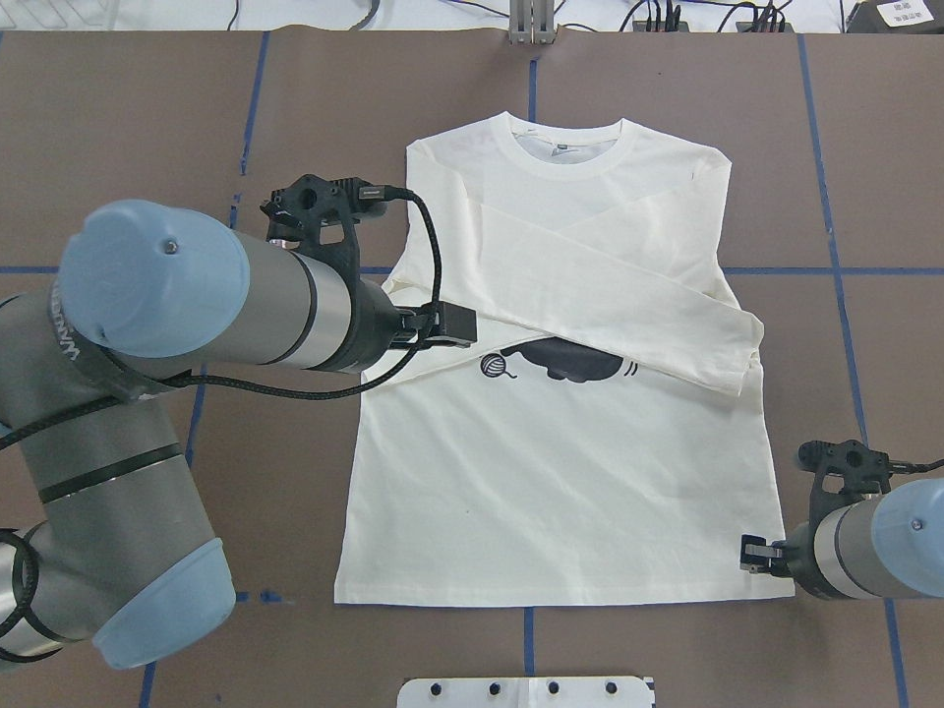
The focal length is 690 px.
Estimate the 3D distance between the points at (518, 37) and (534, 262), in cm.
36.6
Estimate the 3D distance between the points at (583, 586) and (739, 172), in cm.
58.9
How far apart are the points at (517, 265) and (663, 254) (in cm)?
19.0
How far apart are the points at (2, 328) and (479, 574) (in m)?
0.52
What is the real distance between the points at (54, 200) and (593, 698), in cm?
93.7
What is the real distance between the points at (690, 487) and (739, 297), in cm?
25.6
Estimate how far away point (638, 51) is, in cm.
102.8
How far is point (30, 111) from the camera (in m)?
0.98
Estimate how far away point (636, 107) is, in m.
0.99
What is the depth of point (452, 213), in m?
0.90
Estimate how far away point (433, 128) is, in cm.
97.8
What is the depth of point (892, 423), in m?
0.83
